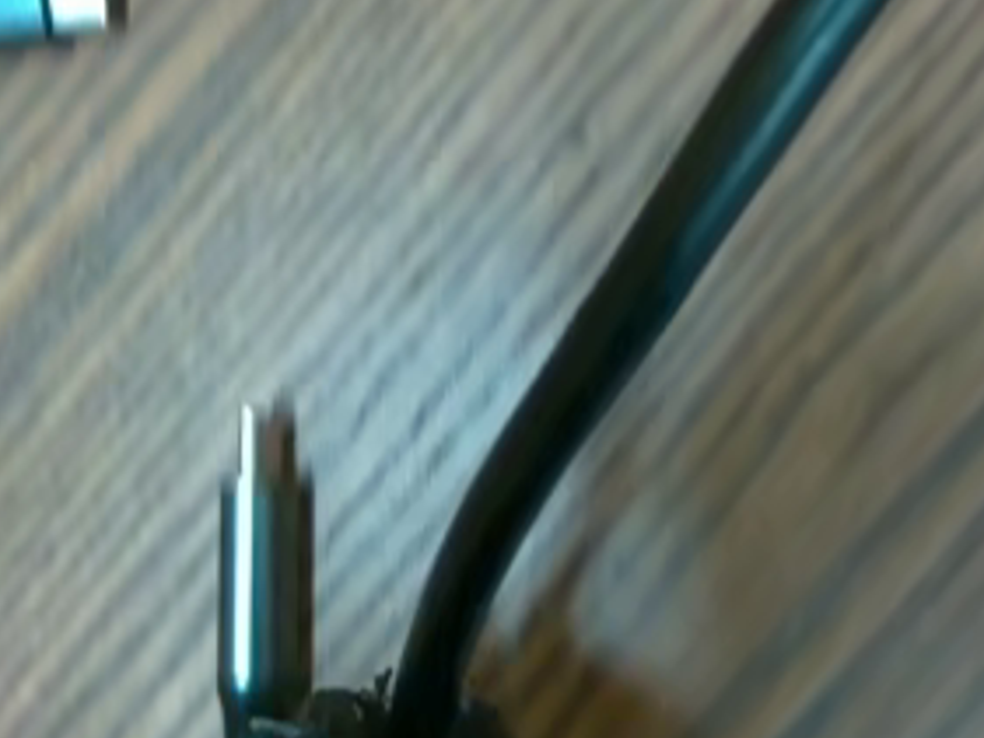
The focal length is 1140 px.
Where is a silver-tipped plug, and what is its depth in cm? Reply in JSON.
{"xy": [267, 568], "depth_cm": 12.5}
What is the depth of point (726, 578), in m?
0.12
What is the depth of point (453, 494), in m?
0.12
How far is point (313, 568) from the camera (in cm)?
12.6
